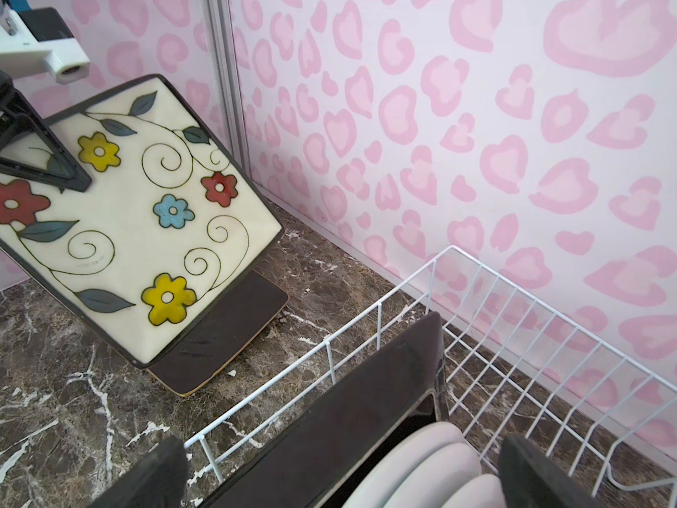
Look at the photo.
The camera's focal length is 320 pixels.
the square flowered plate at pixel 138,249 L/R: left
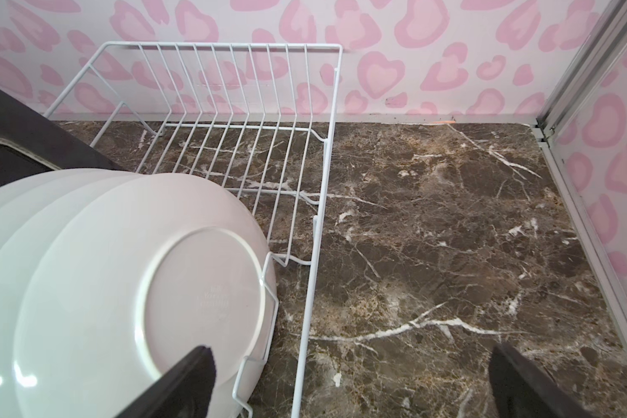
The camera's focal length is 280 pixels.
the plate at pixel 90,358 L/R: left
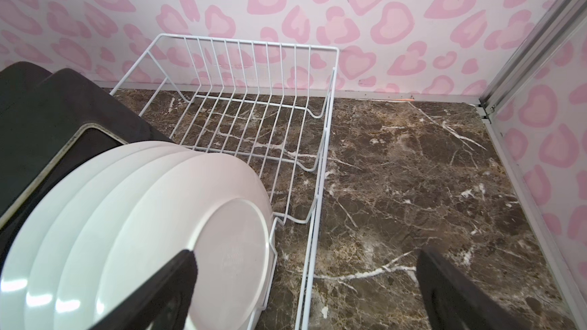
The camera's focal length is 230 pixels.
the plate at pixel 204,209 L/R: left
